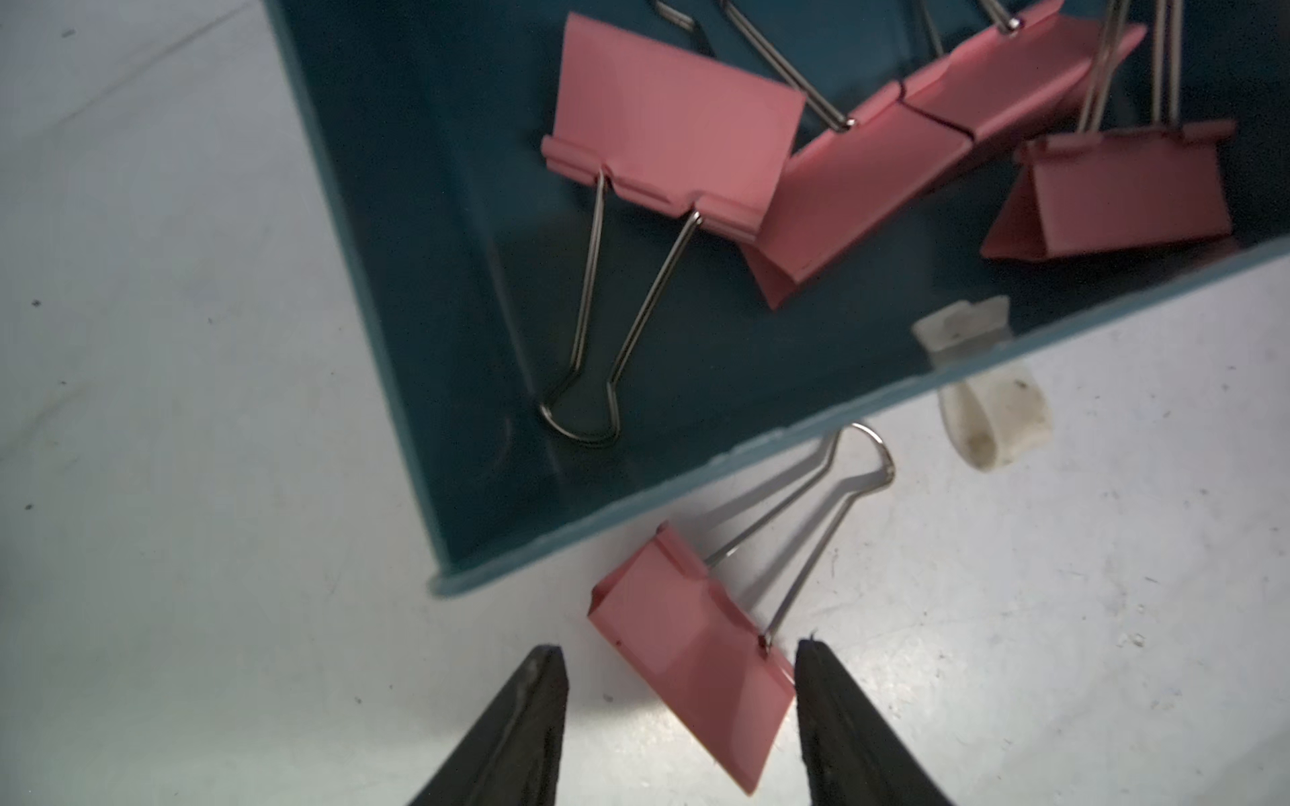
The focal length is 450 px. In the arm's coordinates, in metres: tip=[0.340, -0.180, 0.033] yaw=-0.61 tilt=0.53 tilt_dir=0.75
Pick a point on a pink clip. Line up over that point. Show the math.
Pink clip: pixel (670, 628)
Spot straight below the gripper: (666, 661)
Offset right in the image ≈ 0.002 m
Offset up in the image ≈ 0.006 m
Image right, in the arm's axes = (cos(yaw), sin(yaw)) = (cos(-0.61), sin(-0.61)) = (0.820, -0.573)
Image up, in the arm's axes = (-sin(yaw), cos(yaw)) = (0.573, 0.820)
Move = offset right × image right + offset up × image up = 0.002 × (0.820, -0.573) + 0.006 × (0.573, 0.820) = (0.005, 0.004) m
Target = tip + move = (0.340, -0.180) + (0.005, 0.004) = (0.345, -0.176) m
Distance to move = √(0.005² + 0.004²) = 0.006 m
Already lined up (within 0.02 m)? 0.006 < 0.02, so yes
